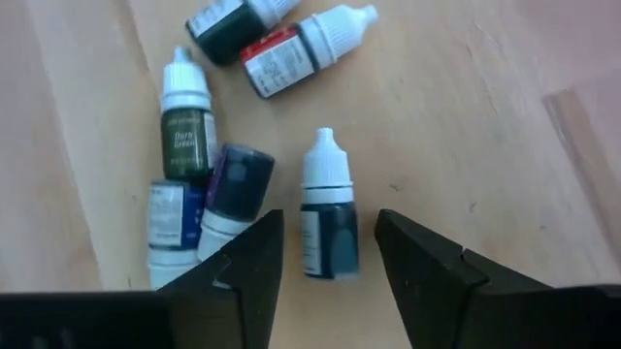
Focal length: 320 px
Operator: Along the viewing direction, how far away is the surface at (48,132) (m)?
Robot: about 0.134 m
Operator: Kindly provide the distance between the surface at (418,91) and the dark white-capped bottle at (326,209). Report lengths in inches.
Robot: about 2.2 in
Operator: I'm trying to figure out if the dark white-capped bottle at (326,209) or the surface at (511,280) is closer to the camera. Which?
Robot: the surface at (511,280)
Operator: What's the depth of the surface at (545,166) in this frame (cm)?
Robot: about 10.3 cm
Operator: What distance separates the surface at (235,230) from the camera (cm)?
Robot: about 10.3 cm
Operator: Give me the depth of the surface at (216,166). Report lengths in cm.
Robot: about 10.6 cm
